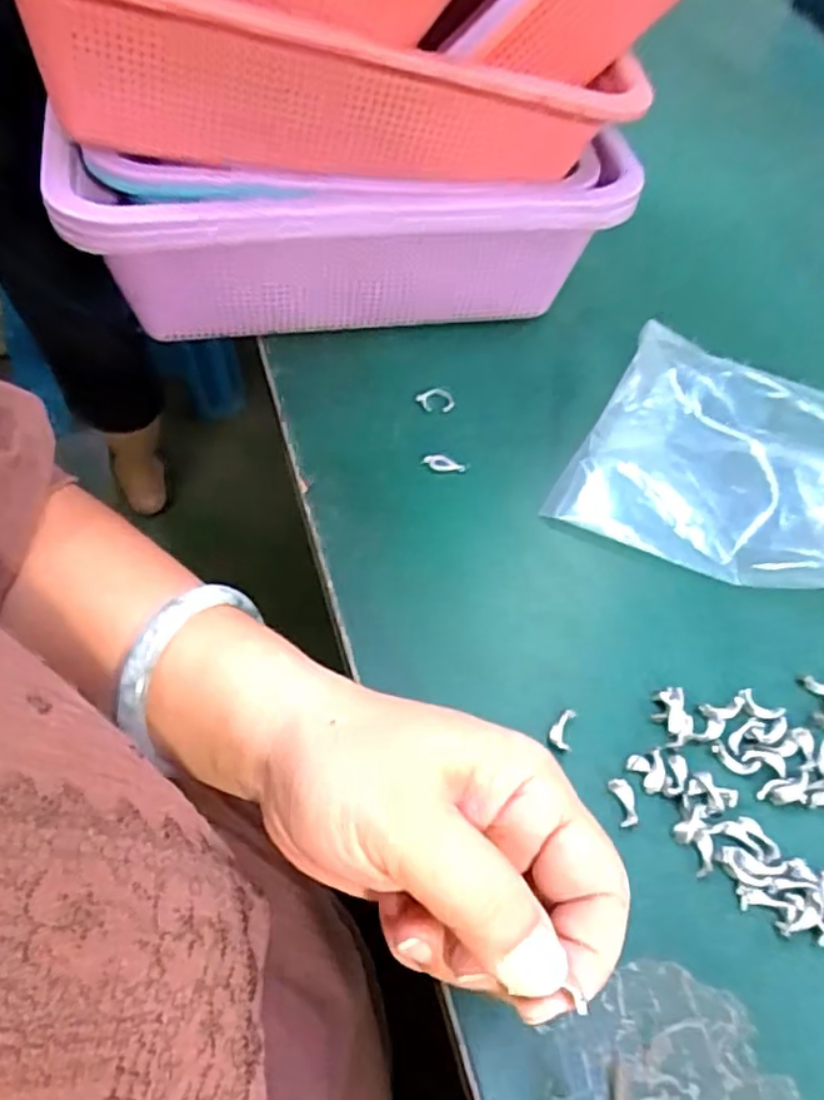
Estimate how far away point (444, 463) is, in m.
0.382
